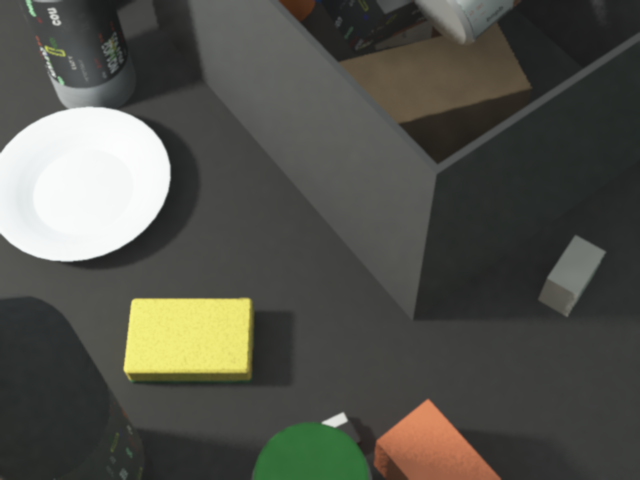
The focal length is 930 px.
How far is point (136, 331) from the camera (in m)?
0.740
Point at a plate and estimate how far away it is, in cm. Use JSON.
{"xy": [81, 183], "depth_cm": 83.6}
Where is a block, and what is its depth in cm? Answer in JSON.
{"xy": [571, 275], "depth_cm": 74.2}
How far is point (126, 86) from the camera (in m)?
0.873
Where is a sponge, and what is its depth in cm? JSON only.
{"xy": [190, 341], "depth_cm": 73.5}
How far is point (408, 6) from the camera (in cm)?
74.2
